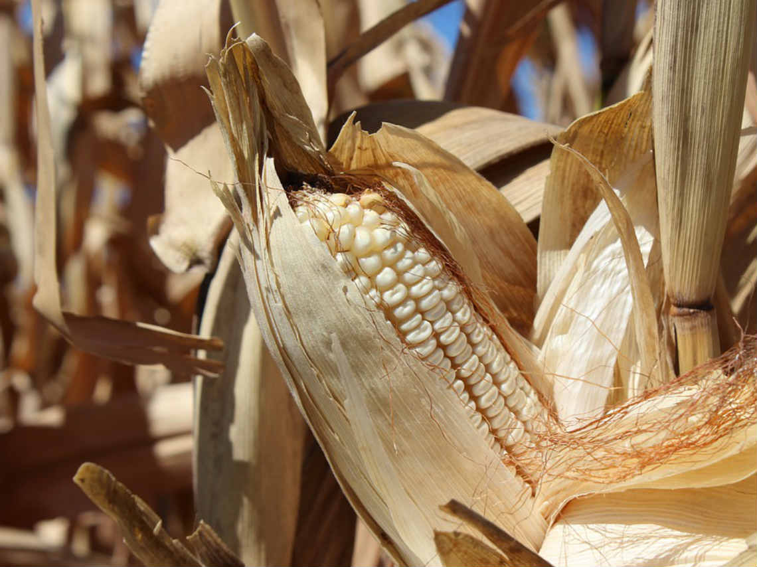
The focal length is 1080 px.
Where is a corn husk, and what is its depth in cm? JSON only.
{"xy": [352, 350], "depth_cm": 35.8}
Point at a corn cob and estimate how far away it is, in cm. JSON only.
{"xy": [423, 309], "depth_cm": 37.4}
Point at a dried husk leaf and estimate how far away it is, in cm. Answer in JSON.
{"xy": [601, 269], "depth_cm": 40.2}
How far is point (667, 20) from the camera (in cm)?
34.6
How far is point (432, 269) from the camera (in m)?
0.38
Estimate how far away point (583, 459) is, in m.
0.38
